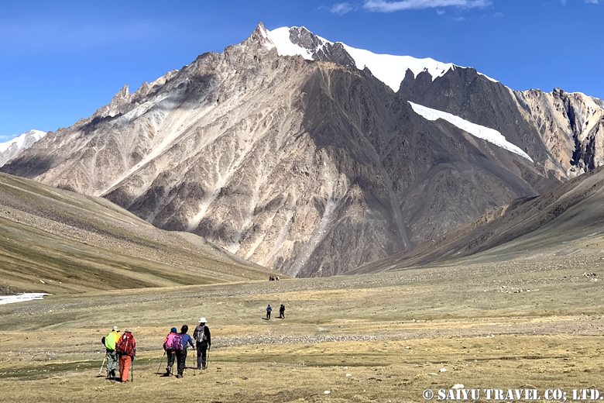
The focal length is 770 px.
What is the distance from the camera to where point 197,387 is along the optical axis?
29438mm

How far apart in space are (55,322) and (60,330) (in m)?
5.80

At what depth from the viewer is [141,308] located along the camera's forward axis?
252 ft

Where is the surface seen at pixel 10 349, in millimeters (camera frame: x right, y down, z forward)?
(-18422, 9370, 48875)

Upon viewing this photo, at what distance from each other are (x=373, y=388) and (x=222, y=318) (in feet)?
150

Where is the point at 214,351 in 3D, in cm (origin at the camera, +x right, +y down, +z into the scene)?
(-498, 857, 4422)

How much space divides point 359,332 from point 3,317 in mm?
37628

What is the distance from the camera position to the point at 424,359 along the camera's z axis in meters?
36.2

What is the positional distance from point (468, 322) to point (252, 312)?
23.6 m

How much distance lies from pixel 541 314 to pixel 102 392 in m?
44.5

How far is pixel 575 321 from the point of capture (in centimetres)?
5609

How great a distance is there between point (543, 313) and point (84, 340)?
120 ft

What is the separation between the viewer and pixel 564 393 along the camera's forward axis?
2453 cm

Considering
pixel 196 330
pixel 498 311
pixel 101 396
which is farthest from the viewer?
pixel 498 311

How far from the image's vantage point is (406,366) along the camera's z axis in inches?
1304

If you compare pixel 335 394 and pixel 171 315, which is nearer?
pixel 335 394

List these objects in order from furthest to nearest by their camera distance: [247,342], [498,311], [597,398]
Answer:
[498,311]
[247,342]
[597,398]

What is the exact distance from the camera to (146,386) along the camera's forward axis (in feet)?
99.3

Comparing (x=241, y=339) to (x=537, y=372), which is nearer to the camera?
(x=537, y=372)

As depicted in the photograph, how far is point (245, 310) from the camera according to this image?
7669 centimetres

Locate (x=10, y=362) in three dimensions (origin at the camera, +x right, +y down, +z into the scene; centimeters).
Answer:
(-1556, 858, 4128)

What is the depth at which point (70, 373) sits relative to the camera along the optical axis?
116 feet

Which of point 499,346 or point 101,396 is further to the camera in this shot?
point 499,346
